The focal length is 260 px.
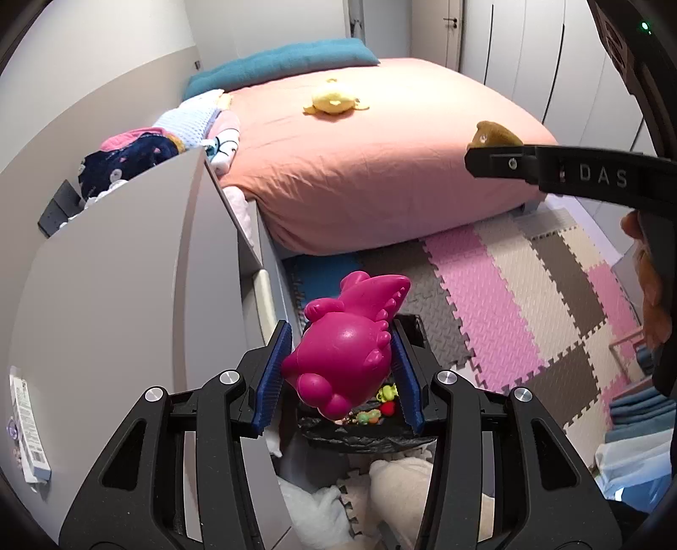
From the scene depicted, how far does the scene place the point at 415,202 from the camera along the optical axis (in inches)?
35.84

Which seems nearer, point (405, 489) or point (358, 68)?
point (405, 489)

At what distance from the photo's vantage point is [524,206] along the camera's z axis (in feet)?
3.923

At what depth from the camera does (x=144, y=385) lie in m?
0.134

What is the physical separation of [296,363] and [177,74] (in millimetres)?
2119

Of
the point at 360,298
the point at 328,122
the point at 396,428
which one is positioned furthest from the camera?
the point at 328,122

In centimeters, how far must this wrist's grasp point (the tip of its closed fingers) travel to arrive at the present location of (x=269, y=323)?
40.0

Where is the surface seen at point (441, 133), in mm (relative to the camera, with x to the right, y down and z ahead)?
(379, -509, 826)

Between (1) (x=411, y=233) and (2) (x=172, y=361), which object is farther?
(1) (x=411, y=233)

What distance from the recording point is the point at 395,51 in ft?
8.842

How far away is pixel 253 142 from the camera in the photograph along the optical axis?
0.841 metres

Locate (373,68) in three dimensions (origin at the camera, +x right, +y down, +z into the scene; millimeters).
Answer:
(229, -1393, 1405)

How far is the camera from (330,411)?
0.078 metres

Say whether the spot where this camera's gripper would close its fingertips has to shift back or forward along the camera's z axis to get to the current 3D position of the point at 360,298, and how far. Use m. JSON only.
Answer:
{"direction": "back", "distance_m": 0.024}

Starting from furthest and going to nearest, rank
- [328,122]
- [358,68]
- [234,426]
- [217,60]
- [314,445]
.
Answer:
[217,60] > [358,68] > [328,122] > [314,445] > [234,426]

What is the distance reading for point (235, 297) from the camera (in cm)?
34.0

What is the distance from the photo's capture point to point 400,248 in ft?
3.622

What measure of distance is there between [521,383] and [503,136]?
0.974 metres

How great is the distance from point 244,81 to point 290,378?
1924mm

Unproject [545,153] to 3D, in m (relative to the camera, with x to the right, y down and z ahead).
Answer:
(0.075, -0.043, 0.066)

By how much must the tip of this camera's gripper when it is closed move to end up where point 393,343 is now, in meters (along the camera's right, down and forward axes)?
(0.020, -0.007, -0.036)

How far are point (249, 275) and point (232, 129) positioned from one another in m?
0.639

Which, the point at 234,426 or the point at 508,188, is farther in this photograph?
the point at 508,188

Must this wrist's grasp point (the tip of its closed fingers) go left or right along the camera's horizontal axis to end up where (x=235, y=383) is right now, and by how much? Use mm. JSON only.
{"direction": "left", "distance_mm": 32}

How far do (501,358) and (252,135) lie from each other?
4.151ft

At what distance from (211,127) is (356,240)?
28.41 inches

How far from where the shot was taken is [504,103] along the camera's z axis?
101.4 cm
